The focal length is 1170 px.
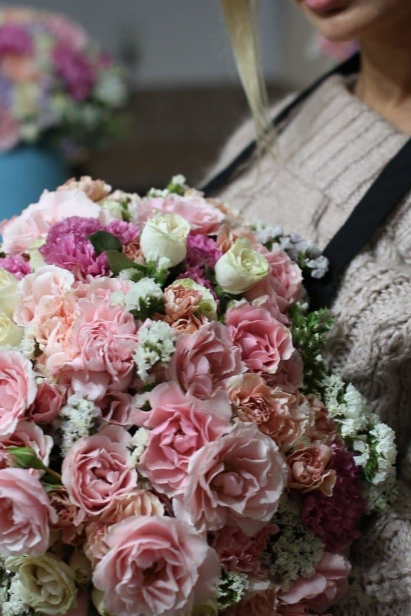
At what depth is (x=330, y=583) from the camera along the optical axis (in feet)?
2.60

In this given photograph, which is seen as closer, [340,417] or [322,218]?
[340,417]

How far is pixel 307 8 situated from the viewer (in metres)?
0.97

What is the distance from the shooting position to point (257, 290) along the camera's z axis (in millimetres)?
810

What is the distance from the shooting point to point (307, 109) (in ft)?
3.78

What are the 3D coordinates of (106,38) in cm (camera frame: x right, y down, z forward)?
(-31, -85, 372)

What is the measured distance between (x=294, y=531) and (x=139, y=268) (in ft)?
0.68

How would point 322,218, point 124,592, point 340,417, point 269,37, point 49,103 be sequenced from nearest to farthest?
point 124,592 → point 340,417 → point 322,218 → point 49,103 → point 269,37

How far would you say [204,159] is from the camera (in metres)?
3.21

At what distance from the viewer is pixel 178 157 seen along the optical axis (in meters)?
3.31

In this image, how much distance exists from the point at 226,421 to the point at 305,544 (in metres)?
0.12

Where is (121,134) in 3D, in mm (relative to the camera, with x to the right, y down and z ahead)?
(-139, -288, 1962)

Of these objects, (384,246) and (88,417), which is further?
(384,246)

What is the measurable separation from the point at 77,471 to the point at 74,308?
0.36 feet

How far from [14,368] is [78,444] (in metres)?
0.06

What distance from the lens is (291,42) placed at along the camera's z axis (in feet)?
11.4

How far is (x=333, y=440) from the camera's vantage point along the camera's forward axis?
2.62ft

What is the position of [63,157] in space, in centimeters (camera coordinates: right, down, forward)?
(-23, -24, 189)

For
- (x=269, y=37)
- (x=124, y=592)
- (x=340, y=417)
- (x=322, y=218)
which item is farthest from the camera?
(x=269, y=37)

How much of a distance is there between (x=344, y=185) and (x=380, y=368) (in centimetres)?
21

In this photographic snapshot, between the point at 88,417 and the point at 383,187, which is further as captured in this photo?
the point at 383,187

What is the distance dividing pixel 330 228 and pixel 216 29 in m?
2.84

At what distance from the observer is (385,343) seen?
84 cm
